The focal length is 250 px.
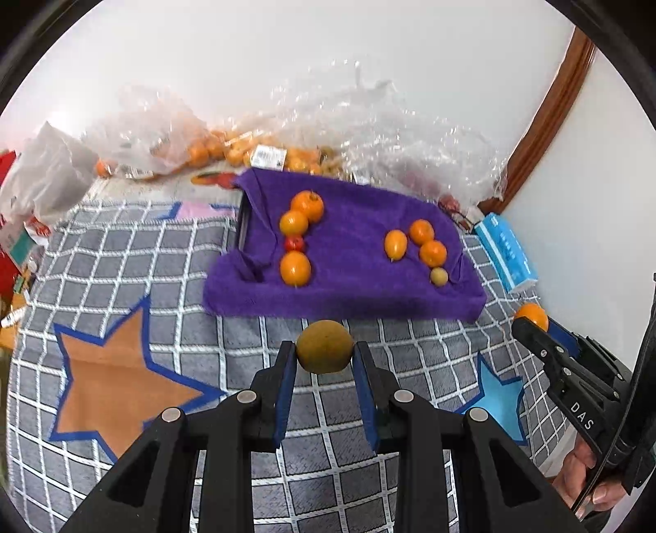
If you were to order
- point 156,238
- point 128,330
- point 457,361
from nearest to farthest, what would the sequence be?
point 128,330 < point 156,238 < point 457,361

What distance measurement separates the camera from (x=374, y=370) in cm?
9.4

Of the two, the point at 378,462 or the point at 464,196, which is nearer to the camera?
the point at 378,462

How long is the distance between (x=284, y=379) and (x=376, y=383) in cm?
3.4

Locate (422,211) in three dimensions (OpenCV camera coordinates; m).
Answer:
(0.172, -0.127, 0.400)

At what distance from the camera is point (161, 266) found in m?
0.23

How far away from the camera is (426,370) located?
25.5cm

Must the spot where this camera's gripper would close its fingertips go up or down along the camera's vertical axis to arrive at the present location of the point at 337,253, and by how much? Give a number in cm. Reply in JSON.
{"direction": "up", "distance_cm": 7.3}

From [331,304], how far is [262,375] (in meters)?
0.15

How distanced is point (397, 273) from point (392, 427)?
0.888 feet

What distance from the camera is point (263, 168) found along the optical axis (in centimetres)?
32.3

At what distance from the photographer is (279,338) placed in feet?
0.76

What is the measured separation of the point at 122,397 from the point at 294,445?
0.15 m

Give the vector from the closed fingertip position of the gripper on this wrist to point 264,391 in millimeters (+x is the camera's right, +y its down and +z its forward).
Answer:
(-21, 3, -49)

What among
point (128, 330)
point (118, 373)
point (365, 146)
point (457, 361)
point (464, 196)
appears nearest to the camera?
point (118, 373)

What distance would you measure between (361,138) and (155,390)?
446mm

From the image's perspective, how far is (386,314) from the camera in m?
0.27

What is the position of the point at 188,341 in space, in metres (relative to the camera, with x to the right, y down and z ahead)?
(-0.119, 0.050, 0.196)

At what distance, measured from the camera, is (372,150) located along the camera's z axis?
1.213 ft

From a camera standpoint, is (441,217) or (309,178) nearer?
(309,178)

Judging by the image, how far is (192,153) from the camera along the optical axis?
32.4 centimetres

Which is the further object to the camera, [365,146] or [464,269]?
[365,146]

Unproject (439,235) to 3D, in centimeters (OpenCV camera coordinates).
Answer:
(19.5, -8.2, 38.8)

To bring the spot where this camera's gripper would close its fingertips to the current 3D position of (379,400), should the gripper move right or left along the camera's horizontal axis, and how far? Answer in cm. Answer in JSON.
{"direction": "right", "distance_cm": 1.9}

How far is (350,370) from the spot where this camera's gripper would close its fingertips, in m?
0.12

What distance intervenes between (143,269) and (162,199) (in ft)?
0.40

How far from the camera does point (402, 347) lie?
26.4 cm
